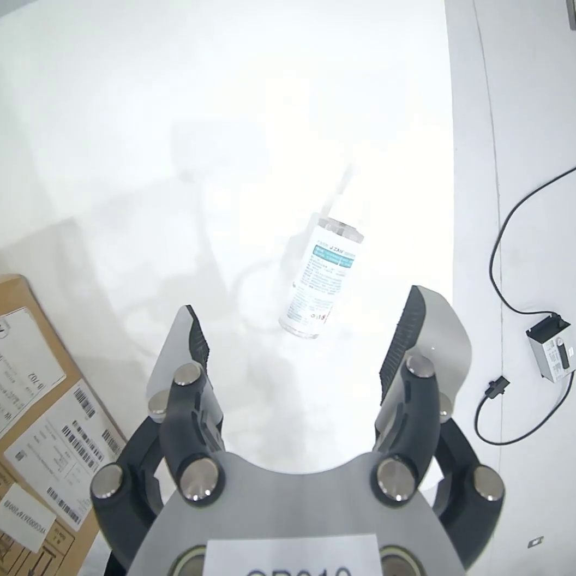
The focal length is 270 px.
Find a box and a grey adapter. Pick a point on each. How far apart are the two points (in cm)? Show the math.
Box: pixel (23, 382), depth: about 19.6 cm
Grey adapter: pixel (553, 349), depth: about 94.5 cm
Offset in the image plane: about 116.2 cm
Depth offset = 94.5 - 19.6 = 74.9 cm
Distance = sqrt(offset in the image plane^2 + depth offset^2) = sqrt(116.2^2 + 74.9^2) = 138.2 cm
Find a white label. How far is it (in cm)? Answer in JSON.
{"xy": [323, 279], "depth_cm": 20.3}
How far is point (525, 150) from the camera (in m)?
0.794
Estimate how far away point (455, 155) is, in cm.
78.8
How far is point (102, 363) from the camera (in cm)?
25.8
